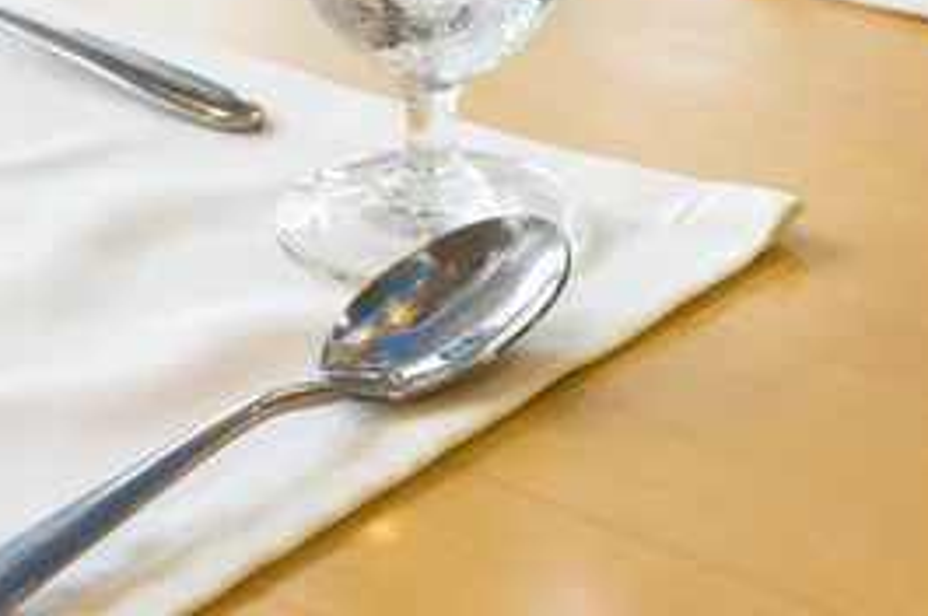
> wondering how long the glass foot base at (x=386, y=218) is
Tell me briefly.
Best guess, 0.066 m.
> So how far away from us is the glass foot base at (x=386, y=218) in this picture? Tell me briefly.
Close to 0.984 m.
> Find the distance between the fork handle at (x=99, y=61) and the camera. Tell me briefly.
1.054 m from the camera.
